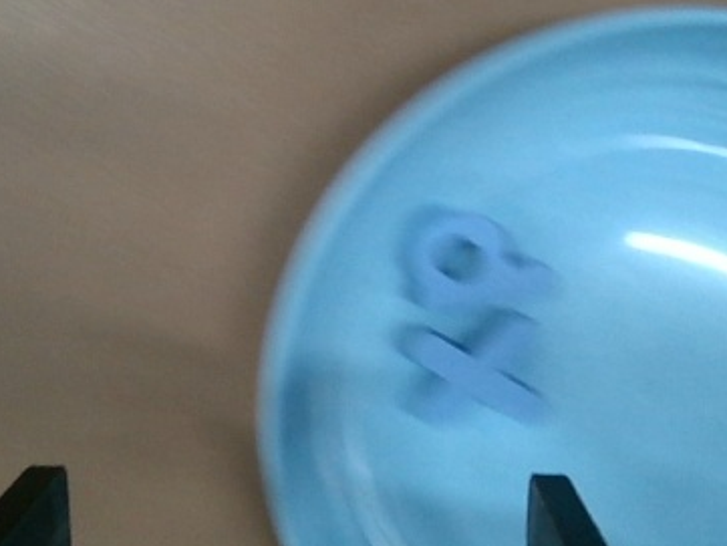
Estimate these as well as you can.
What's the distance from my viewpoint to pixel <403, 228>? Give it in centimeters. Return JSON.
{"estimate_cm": 20.1}
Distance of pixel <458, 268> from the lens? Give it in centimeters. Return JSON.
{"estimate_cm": 20.4}
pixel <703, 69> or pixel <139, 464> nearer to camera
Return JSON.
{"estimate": "pixel <703, 69>"}
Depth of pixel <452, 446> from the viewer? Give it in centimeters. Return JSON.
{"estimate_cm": 21.4}
